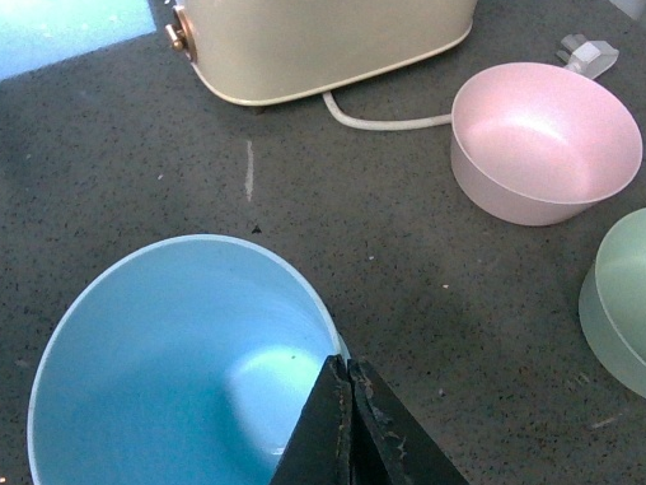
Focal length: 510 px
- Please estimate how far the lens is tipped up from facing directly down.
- 31 deg
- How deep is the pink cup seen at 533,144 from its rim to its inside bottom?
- 4 cm
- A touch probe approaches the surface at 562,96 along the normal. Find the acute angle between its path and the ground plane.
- 27 deg
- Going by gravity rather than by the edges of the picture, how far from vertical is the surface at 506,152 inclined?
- 88 deg
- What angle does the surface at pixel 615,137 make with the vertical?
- 30 deg
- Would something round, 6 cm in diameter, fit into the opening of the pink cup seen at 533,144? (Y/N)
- Y
